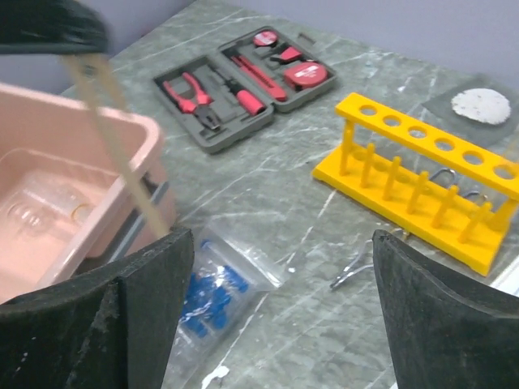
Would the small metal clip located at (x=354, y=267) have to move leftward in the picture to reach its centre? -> yes
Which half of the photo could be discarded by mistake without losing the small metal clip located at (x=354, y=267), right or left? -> left
